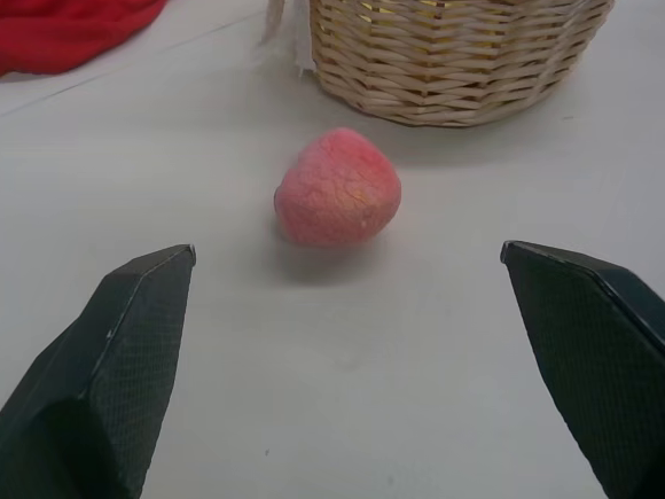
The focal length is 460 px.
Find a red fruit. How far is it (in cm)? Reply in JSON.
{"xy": [337, 195], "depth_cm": 20.0}
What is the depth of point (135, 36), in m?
0.393
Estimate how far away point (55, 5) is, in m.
0.375
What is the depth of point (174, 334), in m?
0.084
